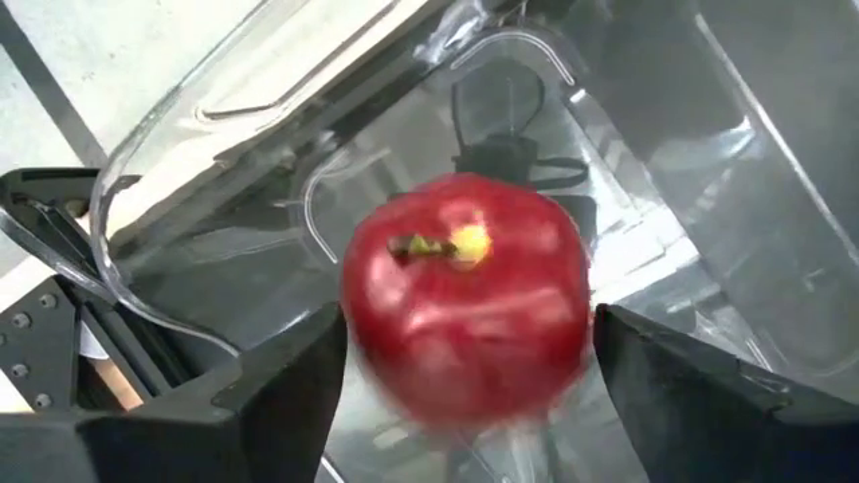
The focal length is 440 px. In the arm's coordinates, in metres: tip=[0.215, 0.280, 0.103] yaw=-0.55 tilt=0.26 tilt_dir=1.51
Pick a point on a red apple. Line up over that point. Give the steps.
Red apple: pixel (462, 309)
Spot straight below the gripper: (473, 321)
Offset right in the image ≈ -0.002 m
Offset up in the image ≈ 0.008 m
Image right, in the arm's axes = (cos(yaw), sin(yaw)) = (cos(-0.55), sin(-0.55)) = (0.853, -0.523)
Image up, in the arm's axes = (-sin(yaw), cos(yaw)) = (0.523, 0.853)
Move = offset right · image right + offset up · image up = -0.002 · (0.853, -0.523) + 0.008 · (0.523, 0.853) = (0.002, 0.008) m
New position = tip + move = (0.215, 0.280) + (0.002, 0.008) = (0.217, 0.288) m
Distance to move = √(0.002² + 0.008²) = 0.008 m
Lined up before the move (within 0.02 m)? 0.008 < 0.02, so yes
